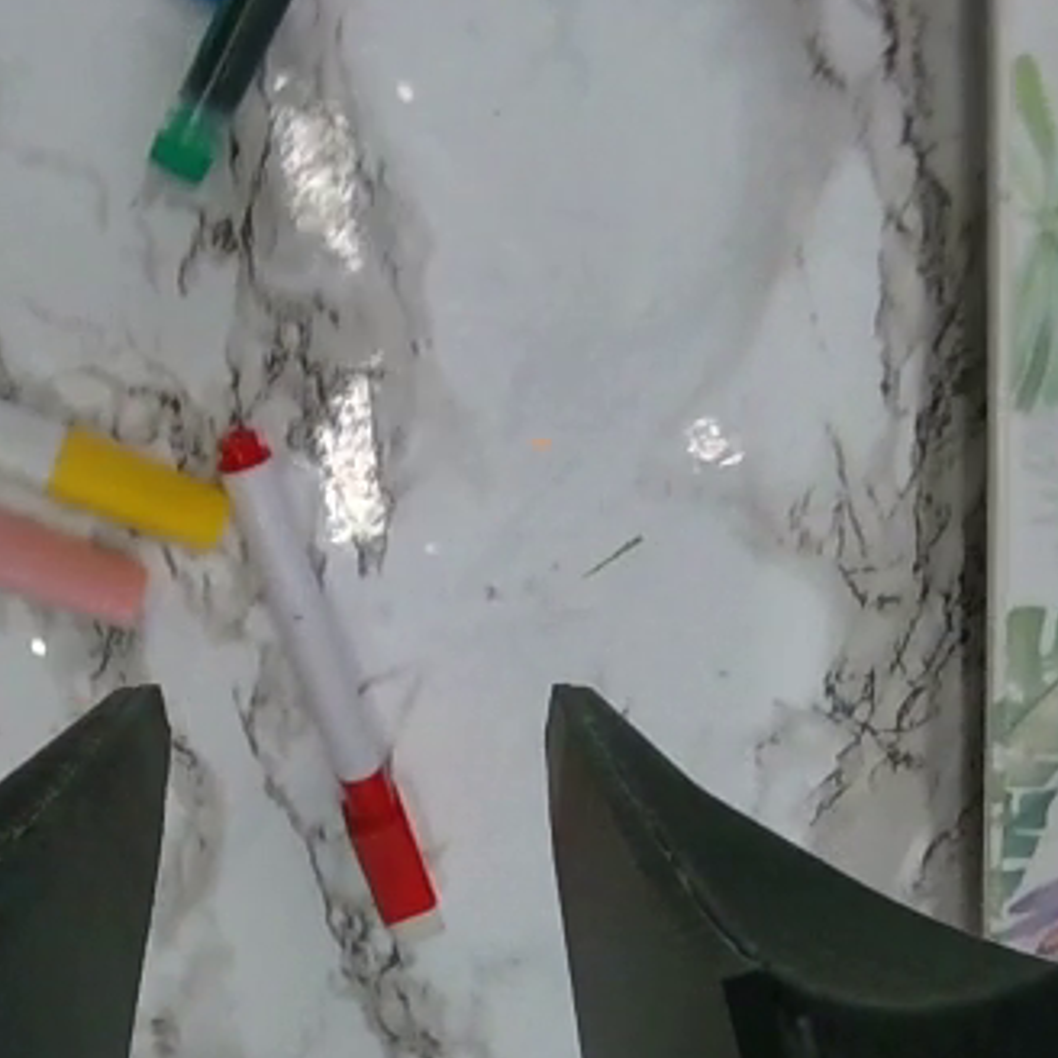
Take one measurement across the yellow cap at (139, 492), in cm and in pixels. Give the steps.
Physical size ≈ 3.0 cm
Endpoints: (56, 459), (224, 526)
Apparent size = √((224 - 56)² + (526 - 459)²) = 181 px
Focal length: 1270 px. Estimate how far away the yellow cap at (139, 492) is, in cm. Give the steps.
Distance = focal length × physical size / apparent size = 1270 × 3.0 / 181 = 21.0 cm
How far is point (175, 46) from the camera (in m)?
0.20
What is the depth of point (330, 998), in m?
0.28
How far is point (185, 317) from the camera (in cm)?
21.4
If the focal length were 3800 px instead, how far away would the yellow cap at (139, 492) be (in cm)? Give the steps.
Distance = focal length × physical size / apparent size = 3800 × 3.0 / 181 = 63.0 cm
